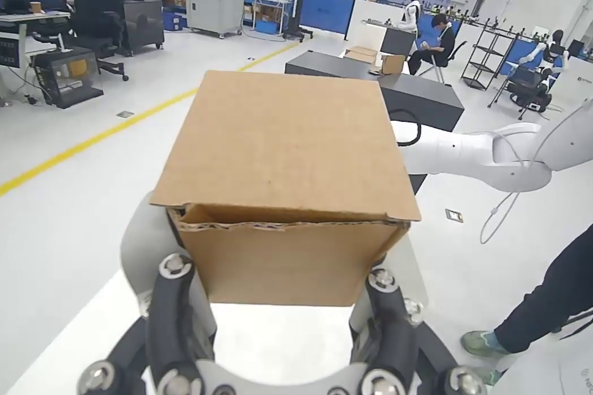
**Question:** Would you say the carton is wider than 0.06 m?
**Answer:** Yes

